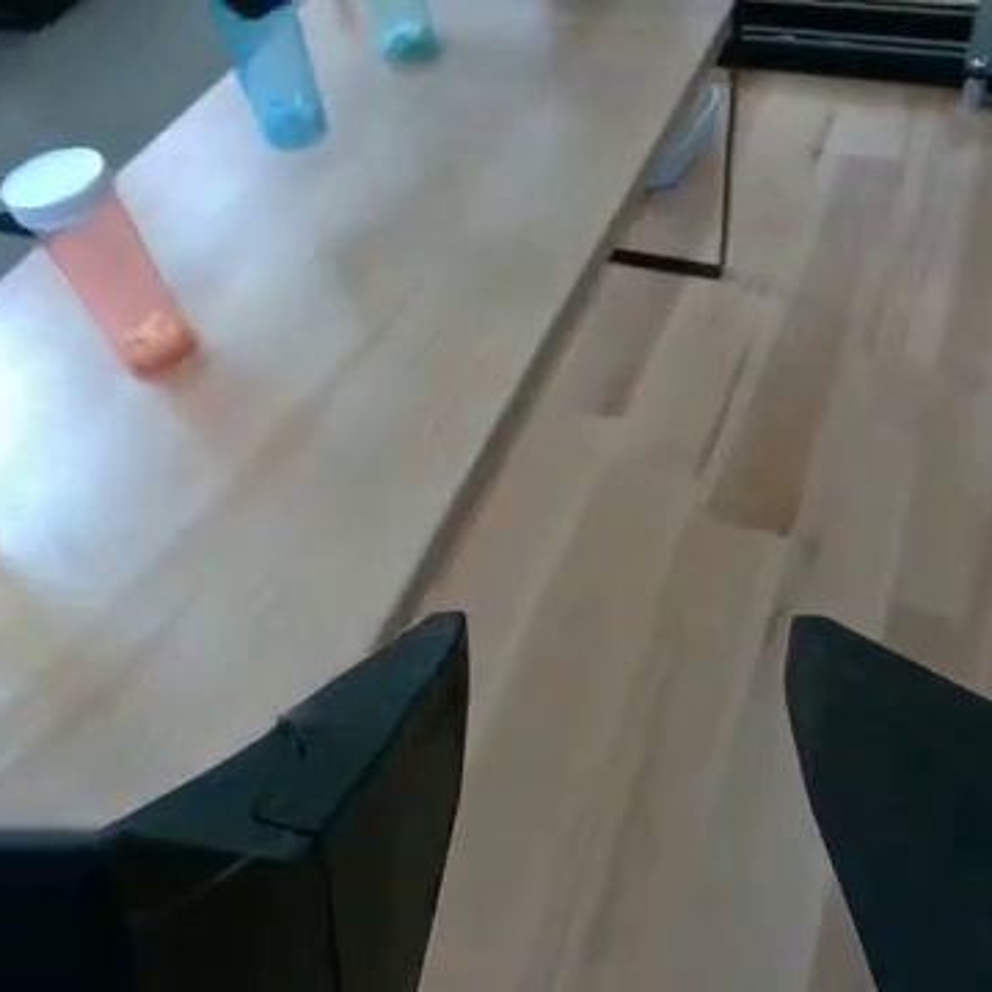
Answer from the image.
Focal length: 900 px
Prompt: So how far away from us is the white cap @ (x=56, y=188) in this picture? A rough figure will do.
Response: 22 cm

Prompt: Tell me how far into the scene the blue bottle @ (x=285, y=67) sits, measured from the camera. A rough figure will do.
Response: 28 cm

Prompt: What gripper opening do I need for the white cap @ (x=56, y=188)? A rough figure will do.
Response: 3 cm

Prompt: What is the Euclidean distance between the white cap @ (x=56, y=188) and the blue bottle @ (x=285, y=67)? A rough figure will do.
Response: 9 cm

